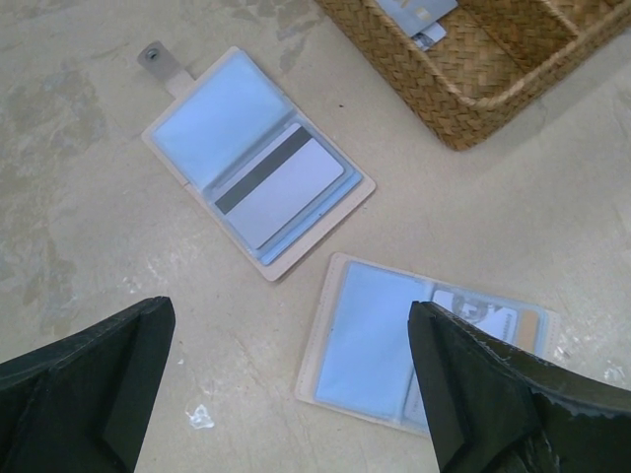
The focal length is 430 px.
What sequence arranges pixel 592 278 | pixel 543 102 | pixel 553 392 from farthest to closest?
pixel 543 102, pixel 592 278, pixel 553 392

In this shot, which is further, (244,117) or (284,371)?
(244,117)

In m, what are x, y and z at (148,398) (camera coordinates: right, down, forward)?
(-0.050, 0.048, 0.126)

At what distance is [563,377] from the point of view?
8.1cm

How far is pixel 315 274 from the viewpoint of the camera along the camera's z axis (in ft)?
1.009

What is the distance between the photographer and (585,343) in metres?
0.285

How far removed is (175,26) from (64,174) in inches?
5.96

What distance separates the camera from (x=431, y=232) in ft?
1.001

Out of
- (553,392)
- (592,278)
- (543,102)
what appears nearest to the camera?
(553,392)

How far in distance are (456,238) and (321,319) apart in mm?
111

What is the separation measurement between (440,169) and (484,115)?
57 millimetres

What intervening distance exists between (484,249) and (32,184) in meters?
0.353

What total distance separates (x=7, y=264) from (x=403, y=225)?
30.7cm

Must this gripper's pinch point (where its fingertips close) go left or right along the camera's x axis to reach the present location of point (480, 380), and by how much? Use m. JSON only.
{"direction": "right", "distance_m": 0.044}

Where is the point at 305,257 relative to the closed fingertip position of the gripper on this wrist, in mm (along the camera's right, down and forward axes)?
(1, -10, 162)

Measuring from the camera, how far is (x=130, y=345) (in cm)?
11.3

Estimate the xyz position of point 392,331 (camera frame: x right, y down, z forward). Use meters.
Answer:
(0.052, 0.064, 0.285)

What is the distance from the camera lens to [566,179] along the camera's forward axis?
303mm

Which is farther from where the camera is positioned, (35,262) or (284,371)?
(35,262)

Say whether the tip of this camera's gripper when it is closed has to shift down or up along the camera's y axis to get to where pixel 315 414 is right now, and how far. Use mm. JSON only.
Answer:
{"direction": "down", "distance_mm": 98}

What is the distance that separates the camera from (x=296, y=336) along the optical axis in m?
0.302

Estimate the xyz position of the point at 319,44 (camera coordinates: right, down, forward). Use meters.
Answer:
(0.003, -0.151, 0.335)

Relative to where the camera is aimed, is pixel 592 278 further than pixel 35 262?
No

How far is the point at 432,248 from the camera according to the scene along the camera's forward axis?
303mm

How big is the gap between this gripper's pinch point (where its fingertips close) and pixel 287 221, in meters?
0.160

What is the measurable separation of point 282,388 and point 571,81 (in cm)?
30.7

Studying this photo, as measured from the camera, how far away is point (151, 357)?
0.418 feet
